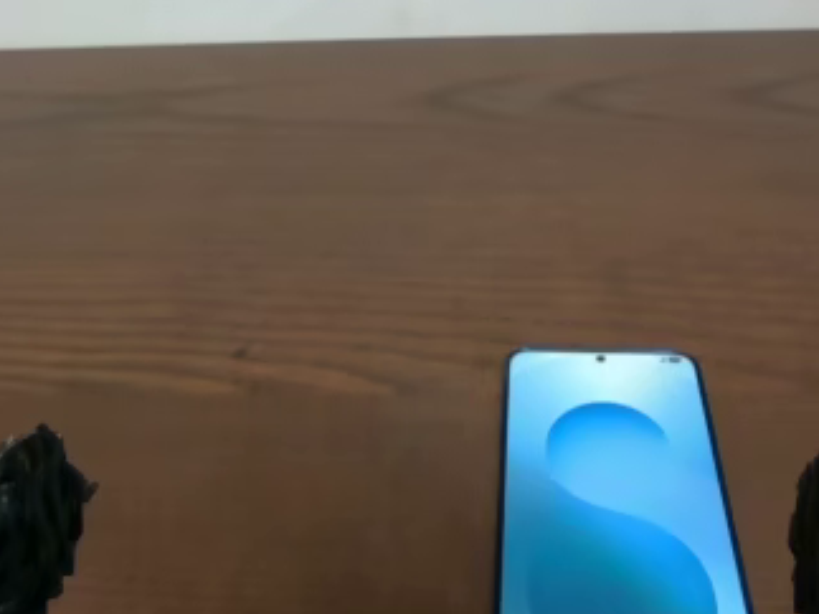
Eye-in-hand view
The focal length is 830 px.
Prompt: Move the end effector until it points at the phone at (617, 506) — how far in each direction, sideways and vertical? Answer in a sentence.
Response: You'd go 0.060 m to the right and 0.134 m down.

Prompt: I need the approach-axis distance from the fingertips to the phone at (617, 506). Tell me briefly.
Response: Looks like 0.128 m.

